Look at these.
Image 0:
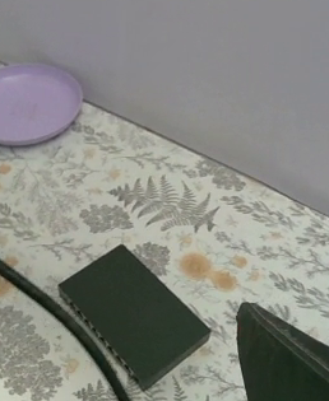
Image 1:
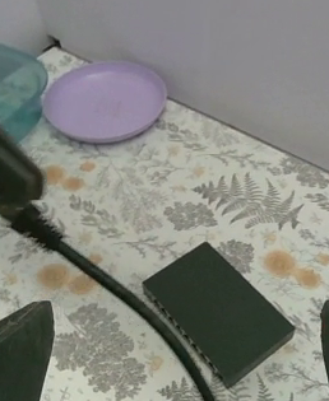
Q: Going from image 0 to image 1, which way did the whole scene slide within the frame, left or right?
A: right
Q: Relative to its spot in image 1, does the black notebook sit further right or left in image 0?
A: left
